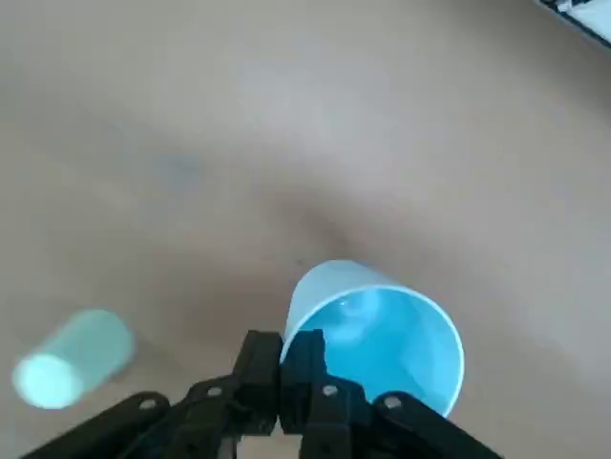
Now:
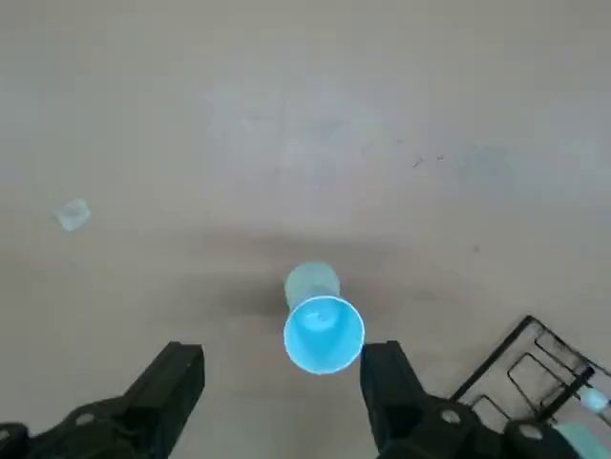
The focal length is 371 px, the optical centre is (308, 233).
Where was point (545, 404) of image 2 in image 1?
out of view
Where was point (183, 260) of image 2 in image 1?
out of view
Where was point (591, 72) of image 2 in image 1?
[516, 244]
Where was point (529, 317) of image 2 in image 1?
out of view
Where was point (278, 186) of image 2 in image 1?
[91, 213]
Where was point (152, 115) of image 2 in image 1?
out of view
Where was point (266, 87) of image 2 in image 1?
[116, 90]
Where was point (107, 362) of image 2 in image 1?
out of view
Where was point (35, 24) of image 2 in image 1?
out of view
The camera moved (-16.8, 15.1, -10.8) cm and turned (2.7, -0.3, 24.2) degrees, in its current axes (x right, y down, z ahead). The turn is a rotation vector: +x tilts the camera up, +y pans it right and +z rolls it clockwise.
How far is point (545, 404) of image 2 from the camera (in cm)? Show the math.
Same point in image 1: out of view, so can't triangulate
Depth ≈ 54.3 cm
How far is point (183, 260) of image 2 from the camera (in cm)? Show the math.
Same point in image 1: out of view, so can't triangulate
Depth ≈ 49.8 cm
